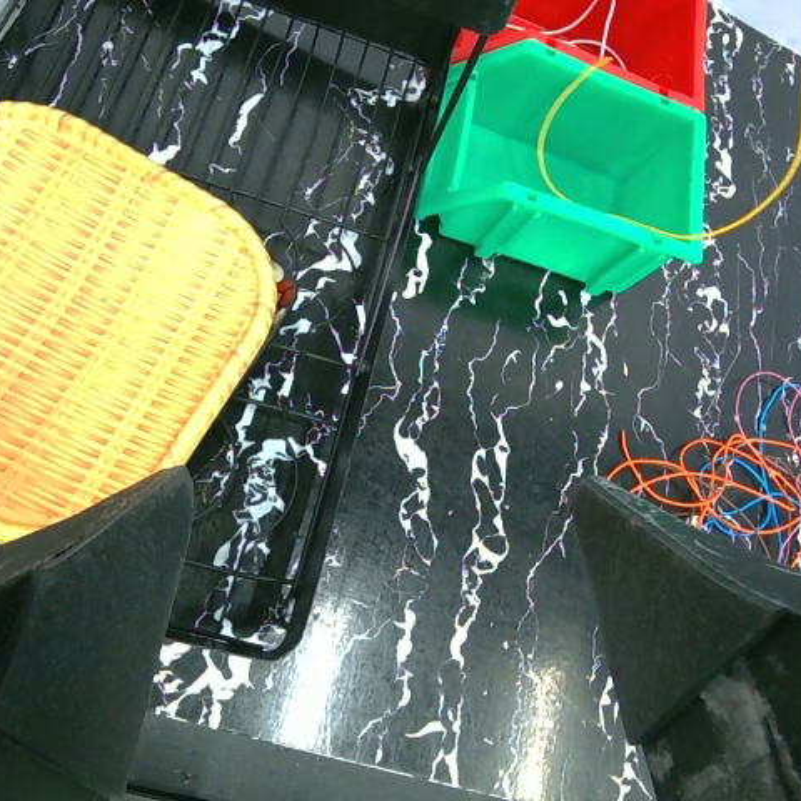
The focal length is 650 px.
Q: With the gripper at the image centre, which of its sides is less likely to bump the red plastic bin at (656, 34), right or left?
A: Left
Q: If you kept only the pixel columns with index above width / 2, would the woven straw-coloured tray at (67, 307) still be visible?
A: No
